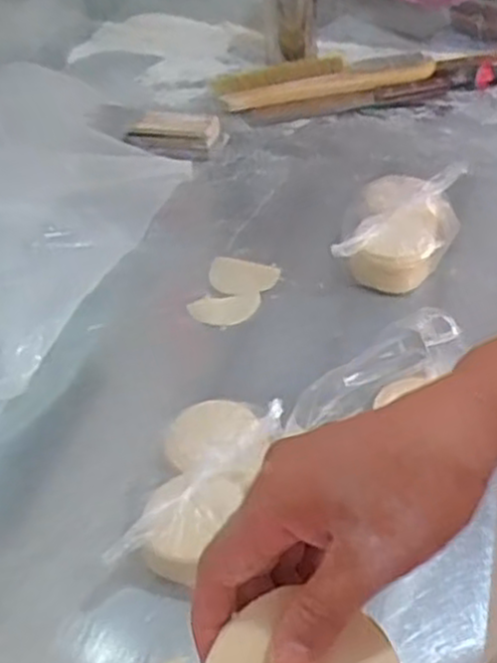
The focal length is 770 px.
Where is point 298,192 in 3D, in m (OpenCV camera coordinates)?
(0.072, -0.198, 1.110)

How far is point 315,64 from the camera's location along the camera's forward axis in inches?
53.11

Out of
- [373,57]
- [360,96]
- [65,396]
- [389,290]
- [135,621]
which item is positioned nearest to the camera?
[135,621]

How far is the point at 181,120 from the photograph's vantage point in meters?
1.205

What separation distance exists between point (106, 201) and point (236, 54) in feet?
2.073

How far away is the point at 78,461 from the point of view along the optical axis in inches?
30.07

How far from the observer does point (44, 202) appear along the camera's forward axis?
3.031 ft

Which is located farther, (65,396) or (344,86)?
(344,86)

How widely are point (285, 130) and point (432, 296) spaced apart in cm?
44.1

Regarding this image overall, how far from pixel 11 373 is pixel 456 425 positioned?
60.1 cm

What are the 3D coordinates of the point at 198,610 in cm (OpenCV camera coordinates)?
(-2.2, 12.3, 33.7)

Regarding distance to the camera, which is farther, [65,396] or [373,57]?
[373,57]

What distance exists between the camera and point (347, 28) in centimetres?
149.7

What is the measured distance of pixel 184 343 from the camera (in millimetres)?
885

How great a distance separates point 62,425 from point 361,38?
1031 millimetres

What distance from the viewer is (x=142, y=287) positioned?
0.943 metres

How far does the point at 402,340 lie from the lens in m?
0.738

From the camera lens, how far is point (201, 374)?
85.9 centimetres

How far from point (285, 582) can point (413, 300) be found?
25.26 inches

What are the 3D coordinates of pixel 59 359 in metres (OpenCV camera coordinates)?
(-0.203, 0.030, 0.838)

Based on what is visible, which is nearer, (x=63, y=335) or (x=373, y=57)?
(x=63, y=335)

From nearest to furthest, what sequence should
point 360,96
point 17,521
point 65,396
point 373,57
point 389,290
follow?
point 17,521 < point 65,396 < point 389,290 < point 360,96 < point 373,57

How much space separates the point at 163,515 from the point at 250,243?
18.40 inches
